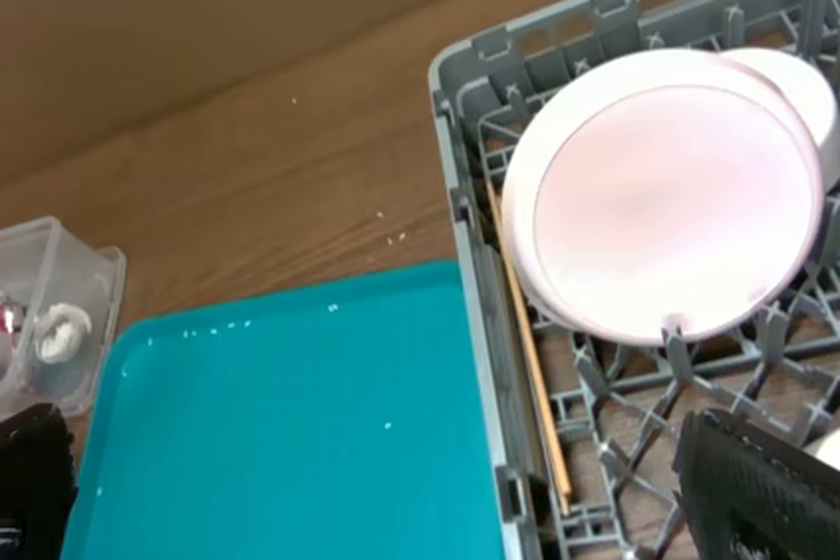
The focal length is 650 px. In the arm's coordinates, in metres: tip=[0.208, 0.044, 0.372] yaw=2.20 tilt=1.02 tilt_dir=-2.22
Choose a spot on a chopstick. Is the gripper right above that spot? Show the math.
Chopstick: pixel (560, 475)
Where the gripper would land: (638, 546)
Gap right in the picture ≈ -0.039 m
Gap up in the picture ≈ 0.040 m
Picture right, in the arm's axes = (cos(yaw), sin(yaw)) = (cos(2.20), sin(2.20)) = (-0.589, 0.808)
Picture up, in the arm's axes = (-sin(yaw), cos(yaw)) = (-0.808, -0.589)
Move = gap right × picture right + gap up × picture up = -0.039 × (-0.589, 0.808) + 0.040 × (-0.808, -0.589) = (-0.009, -0.055) m
Target = tip + move = (0.208, 0.044) + (-0.009, -0.055) = (0.199, -0.011) m
Distance to move = √((-0.009)² + (-0.055)²) = 0.056 m
Lined up (within 0.02 m)? 0.056 ≥ 0.02, so no
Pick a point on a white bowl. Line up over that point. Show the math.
White bowl: pixel (662, 199)
Where the gripper would land: (638, 546)
Gap right in the picture ≈ 0.055 m
Gap up in the picture ≈ 0.170 m
Picture right, in the arm's axes = (cos(yaw), sin(yaw)) = (cos(2.20), sin(2.20)) = (-0.589, 0.808)
Picture up, in the arm's axes = (-sin(yaw), cos(yaw)) = (-0.808, -0.589)
Move = gap right × picture right + gap up × picture up = 0.055 × (-0.589, 0.808) + 0.170 × (-0.808, -0.589) = (-0.170, -0.056) m
Target = tip + move = (0.208, 0.044) + (-0.170, -0.056) = (0.038, -0.012) m
Distance to move = √((-0.170)² + (-0.056)²) = 0.179 m
Lined up before the move (within 0.02 m)? 0.179 ≥ 0.02, so no
